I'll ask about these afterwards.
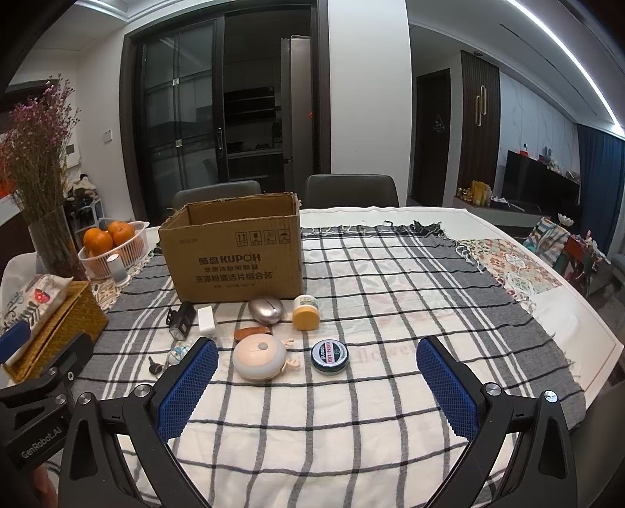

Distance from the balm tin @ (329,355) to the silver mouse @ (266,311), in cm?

12.1 centimeters.

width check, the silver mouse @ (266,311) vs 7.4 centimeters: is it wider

No.

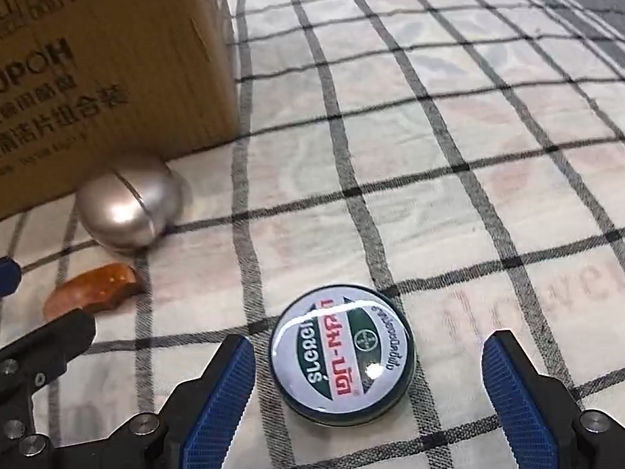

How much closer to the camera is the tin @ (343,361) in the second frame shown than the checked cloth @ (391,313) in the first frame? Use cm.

24.9 centimeters.

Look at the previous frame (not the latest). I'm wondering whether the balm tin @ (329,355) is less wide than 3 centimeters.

No.

